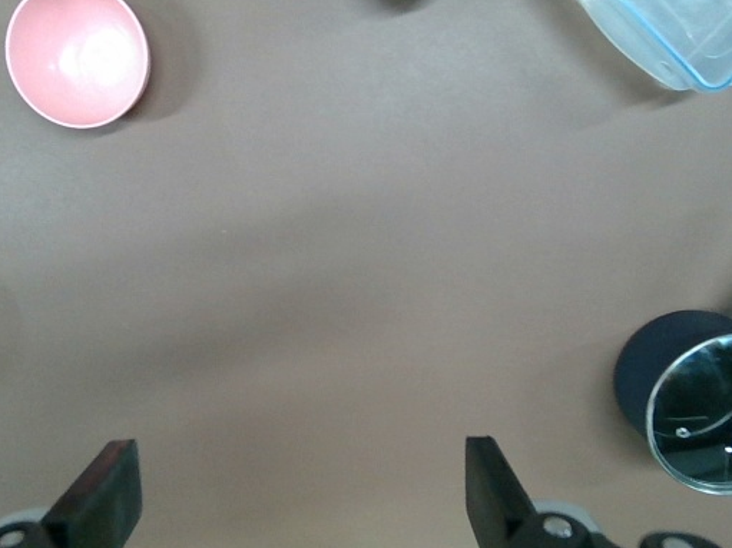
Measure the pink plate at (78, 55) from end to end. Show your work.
Physical size ≈ 13.3 cm
Endpoints: (28, 102), (125, 4)
Size in pixels = sqrt((125 - 28)^2 + (102 - 4)^2) = 138 px
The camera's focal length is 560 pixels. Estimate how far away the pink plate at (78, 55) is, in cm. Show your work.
Depth = focal length * physical size / size in pixels = 560 * 13.3 / 138 = 54.0 cm
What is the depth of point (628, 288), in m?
0.60
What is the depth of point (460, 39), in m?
0.56
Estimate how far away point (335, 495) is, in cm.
66.1
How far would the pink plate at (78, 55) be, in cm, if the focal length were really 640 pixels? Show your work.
Depth = focal length * physical size / size in pixels = 640 * 13.3 / 138 = 61.7 cm
